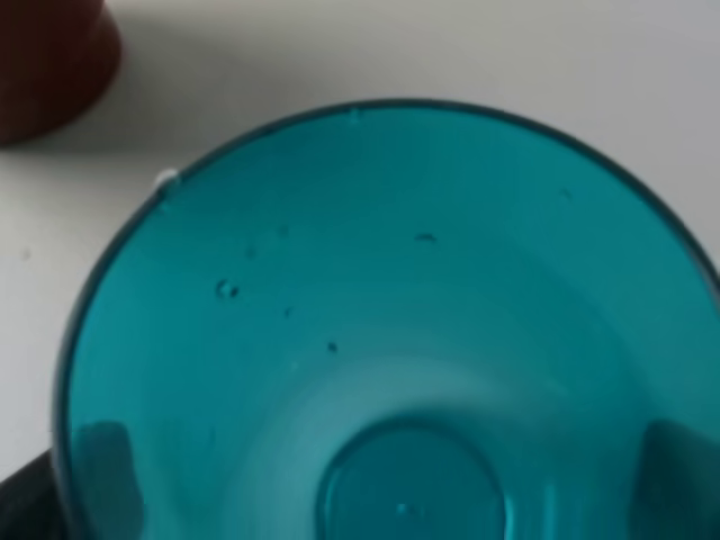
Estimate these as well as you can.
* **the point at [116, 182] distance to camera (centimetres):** 20.6
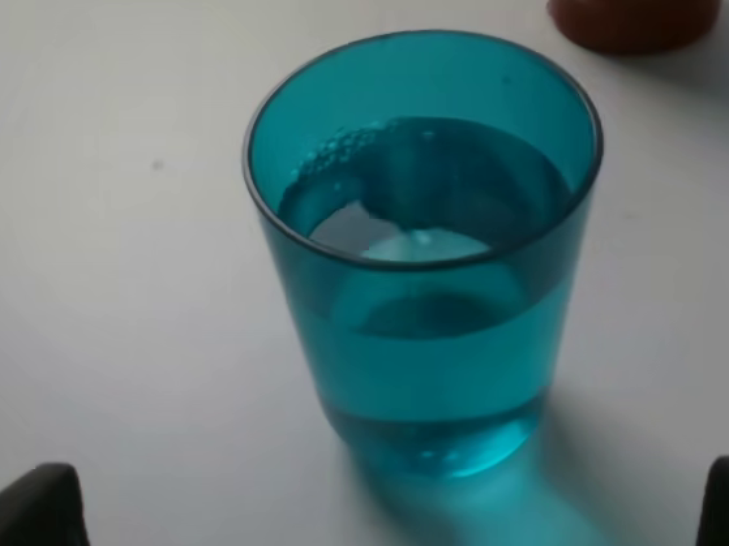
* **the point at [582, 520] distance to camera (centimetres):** 20.2
